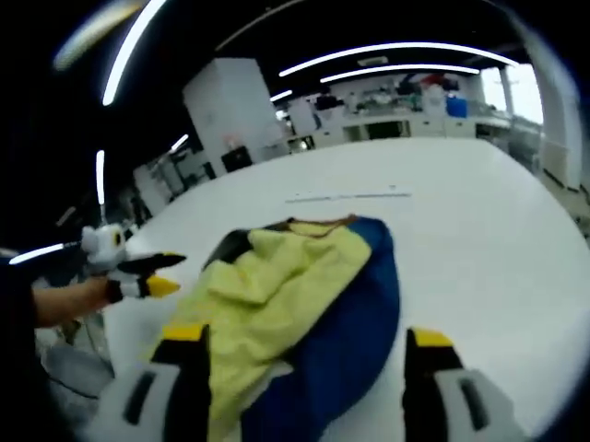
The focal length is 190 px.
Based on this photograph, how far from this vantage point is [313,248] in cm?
22.8

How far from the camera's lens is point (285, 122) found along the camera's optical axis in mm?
2321

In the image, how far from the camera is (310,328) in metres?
0.158

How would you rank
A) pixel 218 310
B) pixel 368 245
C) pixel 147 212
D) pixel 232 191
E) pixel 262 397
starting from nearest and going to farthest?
pixel 262 397, pixel 218 310, pixel 368 245, pixel 232 191, pixel 147 212

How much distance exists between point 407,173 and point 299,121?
2.178 meters

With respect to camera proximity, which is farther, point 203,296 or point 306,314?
point 203,296

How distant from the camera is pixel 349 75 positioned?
4172 millimetres

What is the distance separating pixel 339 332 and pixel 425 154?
0.613 m

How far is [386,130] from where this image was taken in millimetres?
2576

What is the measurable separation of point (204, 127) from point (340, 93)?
14.597ft

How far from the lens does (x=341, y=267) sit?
0.200 meters

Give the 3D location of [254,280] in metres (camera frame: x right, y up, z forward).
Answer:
(-0.065, -0.056, 0.250)

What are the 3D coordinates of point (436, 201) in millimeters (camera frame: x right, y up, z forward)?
(241, 68, 287)

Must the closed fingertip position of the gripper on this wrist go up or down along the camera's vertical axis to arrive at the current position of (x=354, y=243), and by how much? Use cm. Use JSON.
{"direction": "up", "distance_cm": 4.9}

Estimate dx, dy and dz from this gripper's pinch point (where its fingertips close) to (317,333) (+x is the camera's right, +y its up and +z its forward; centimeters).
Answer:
(0.2, -3.4, 3.7)

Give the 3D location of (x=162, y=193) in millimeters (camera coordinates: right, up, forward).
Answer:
(-4158, 1325, 4500)

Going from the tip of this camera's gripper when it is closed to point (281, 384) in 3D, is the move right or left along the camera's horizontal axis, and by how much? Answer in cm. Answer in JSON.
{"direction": "left", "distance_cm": 3.1}

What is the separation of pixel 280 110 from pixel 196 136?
2.758m

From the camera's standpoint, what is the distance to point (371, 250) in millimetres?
224

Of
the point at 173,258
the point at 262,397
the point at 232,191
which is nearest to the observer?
the point at 262,397

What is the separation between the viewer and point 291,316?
163 millimetres

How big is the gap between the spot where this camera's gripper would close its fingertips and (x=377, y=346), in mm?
60

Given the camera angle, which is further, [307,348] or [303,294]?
[303,294]

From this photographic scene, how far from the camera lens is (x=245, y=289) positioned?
0.221 meters

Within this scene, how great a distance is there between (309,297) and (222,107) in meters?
3.046

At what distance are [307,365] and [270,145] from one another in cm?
302.0

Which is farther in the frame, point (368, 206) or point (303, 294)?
point (368, 206)
